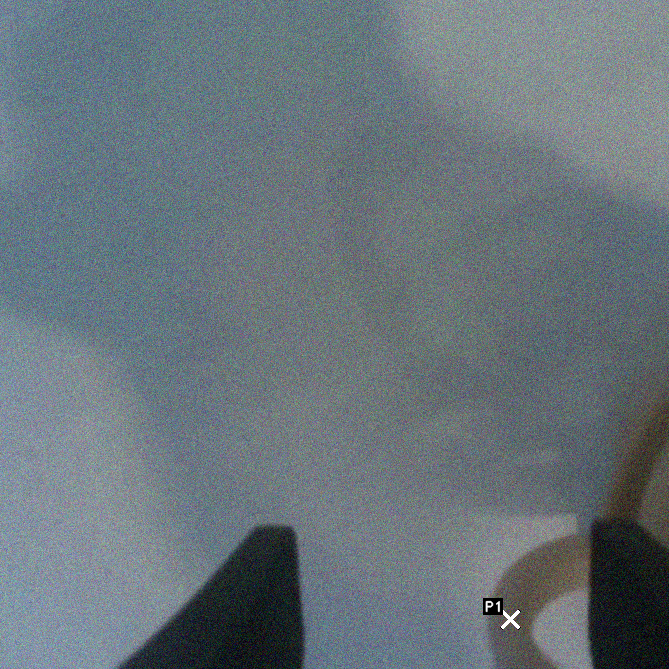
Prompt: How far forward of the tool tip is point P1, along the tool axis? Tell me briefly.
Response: 2.5 inches from the fingertips.

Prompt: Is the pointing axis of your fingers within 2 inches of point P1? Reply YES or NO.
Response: NO

